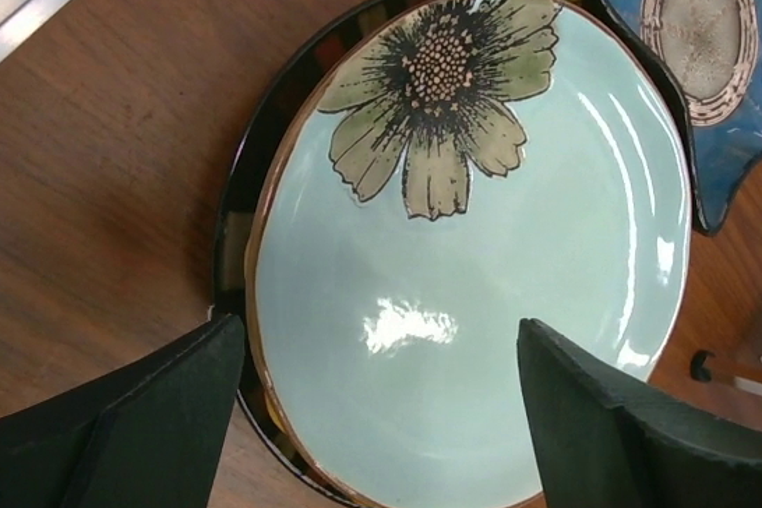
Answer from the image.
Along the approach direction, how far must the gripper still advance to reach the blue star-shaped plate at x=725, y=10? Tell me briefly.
Roughly 22.6 centimetres ahead of the tips.

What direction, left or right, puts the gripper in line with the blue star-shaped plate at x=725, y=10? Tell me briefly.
Right!

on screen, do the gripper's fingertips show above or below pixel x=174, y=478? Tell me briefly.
In the photo, the gripper's fingertips are above pixel x=174, y=478.

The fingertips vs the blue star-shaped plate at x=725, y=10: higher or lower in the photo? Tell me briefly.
The fingertips are lower in the photo.

